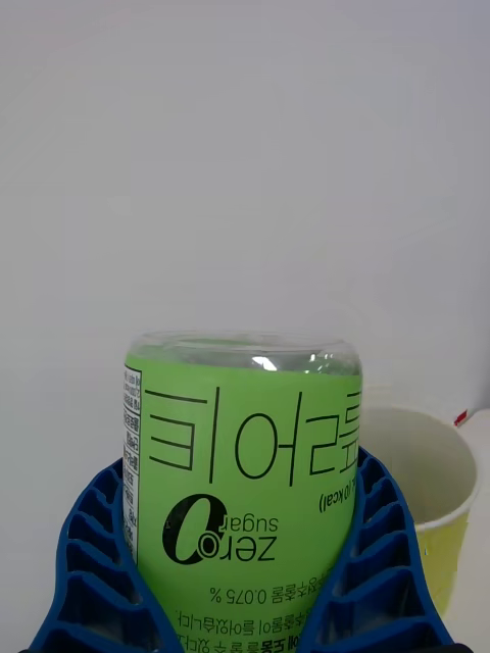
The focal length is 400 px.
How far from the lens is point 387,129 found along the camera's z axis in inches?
21.06

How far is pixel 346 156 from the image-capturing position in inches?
20.41

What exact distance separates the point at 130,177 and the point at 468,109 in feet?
1.644

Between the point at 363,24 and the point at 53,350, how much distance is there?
53.4 cm

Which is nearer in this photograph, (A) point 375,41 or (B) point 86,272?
(B) point 86,272

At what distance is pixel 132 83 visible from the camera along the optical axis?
1.316ft

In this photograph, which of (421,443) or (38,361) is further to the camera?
(421,443)

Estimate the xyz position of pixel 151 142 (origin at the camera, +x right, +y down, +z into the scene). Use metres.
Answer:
(-0.097, -0.196, 0.419)

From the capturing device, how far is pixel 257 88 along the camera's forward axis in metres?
0.456

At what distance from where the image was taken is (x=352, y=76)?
500mm

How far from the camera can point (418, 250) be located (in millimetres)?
598

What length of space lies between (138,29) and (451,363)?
0.650 m

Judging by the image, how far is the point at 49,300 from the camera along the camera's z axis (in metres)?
0.403

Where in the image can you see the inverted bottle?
(246, 469)

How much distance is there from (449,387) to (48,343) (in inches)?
24.91

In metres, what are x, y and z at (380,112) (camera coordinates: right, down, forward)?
(0.181, -0.286, 0.526)

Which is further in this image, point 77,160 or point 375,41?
point 375,41

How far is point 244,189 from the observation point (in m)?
0.472
